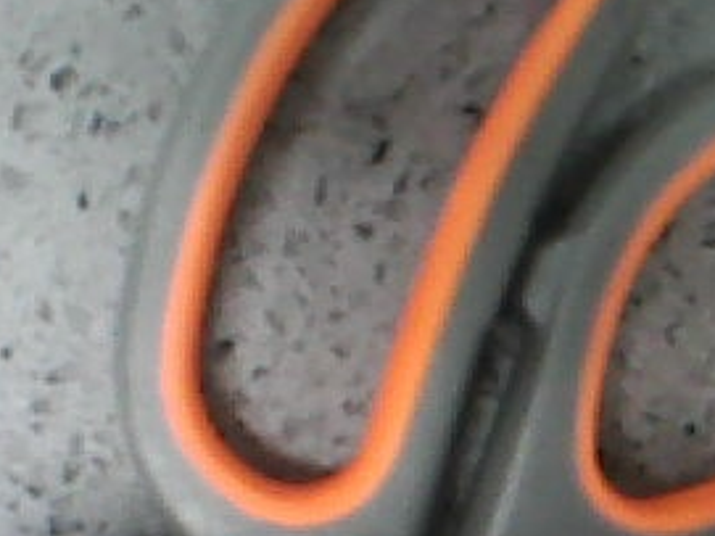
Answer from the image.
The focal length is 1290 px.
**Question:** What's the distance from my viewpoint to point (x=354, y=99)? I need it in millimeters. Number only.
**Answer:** 127

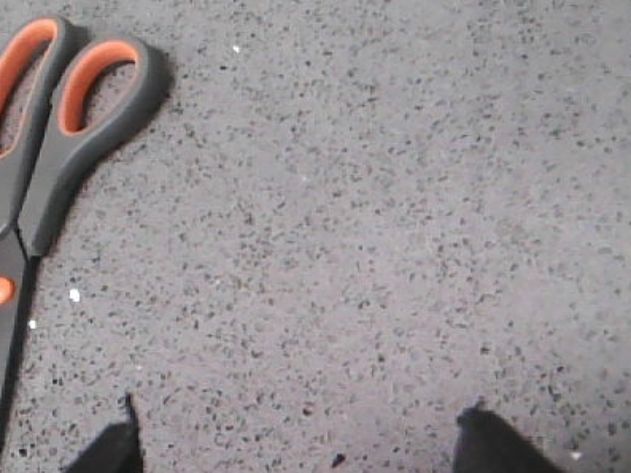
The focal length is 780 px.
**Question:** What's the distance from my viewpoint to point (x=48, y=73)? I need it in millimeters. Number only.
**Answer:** 305

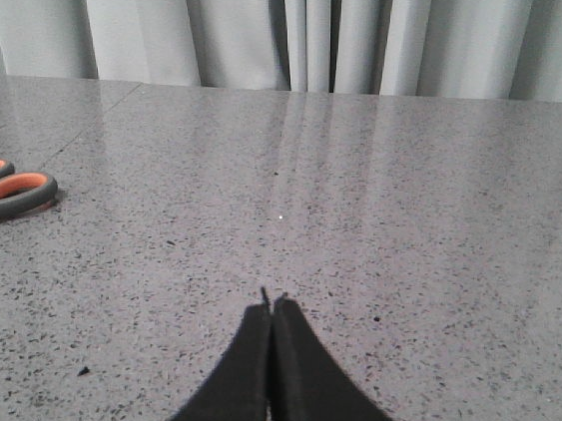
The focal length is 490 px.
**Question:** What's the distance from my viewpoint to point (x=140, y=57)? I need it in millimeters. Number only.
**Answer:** 604

